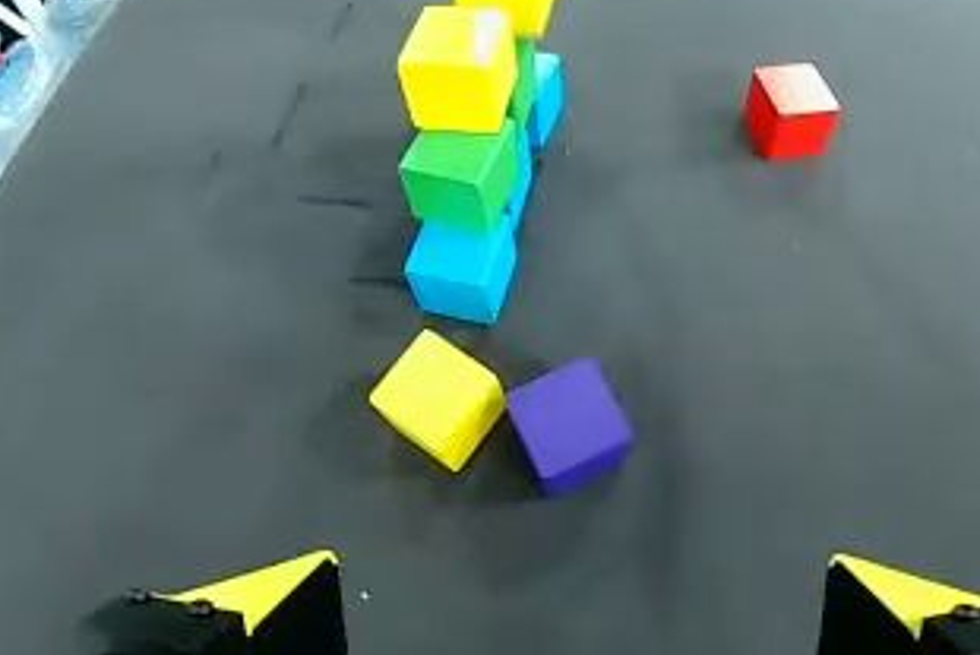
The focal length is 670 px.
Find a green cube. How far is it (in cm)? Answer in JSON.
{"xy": [456, 172], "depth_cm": 20.5}
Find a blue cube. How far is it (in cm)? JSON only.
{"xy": [463, 273], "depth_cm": 22.3}
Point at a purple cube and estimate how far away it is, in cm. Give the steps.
Location: (573, 431)
Opposite edges: (526, 447), (614, 403)
Apparent size = √((614 − 526)² + (447 − 403)²) = 98 px
Real size ≈ 3.0 cm
Distance = focal length × real size / apparent size = 670 × 3.0 / 98 = 20.5 cm
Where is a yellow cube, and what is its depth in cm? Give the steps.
Location: (441, 400)
Opposite edges: (395, 364), (486, 433)
Apparent size = √((486 − 395)² + (433 − 364)²) = 114 px
Real size ≈ 3.6 cm
Distance = focal length × real size / apparent size = 670 × 3.6 / 114 = 21.2 cm
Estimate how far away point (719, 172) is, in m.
0.278
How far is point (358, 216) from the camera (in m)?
0.270
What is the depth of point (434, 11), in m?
0.200
